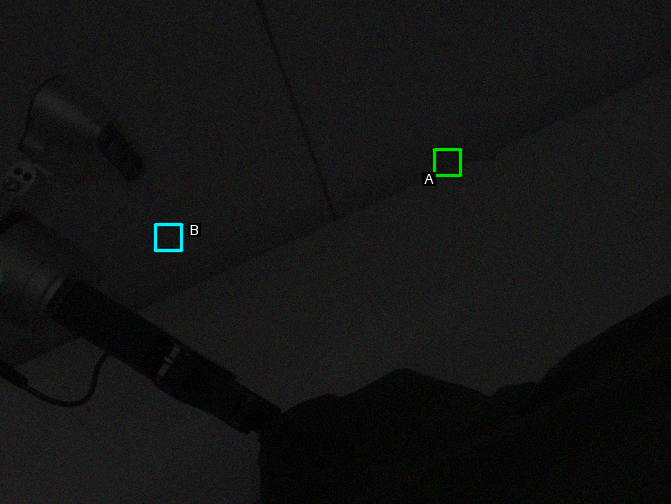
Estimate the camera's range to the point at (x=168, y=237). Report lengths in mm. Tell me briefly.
From the viewpoint of this photo, the point at (x=168, y=237) is 825 mm away.
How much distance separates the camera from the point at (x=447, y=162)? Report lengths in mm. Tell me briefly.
The point at (x=447, y=162) is at a depth of 882 mm.
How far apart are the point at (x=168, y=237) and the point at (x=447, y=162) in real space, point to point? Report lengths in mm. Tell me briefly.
The distance from the point at (x=168, y=237) to the point at (x=447, y=162) is 273 mm.
